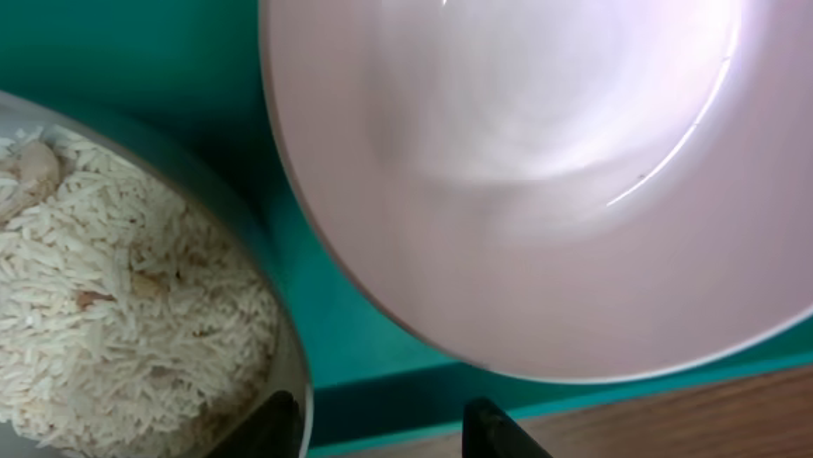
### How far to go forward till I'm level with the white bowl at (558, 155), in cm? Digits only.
4

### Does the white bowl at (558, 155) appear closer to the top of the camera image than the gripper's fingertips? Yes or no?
yes

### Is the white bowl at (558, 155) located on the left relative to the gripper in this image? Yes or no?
no

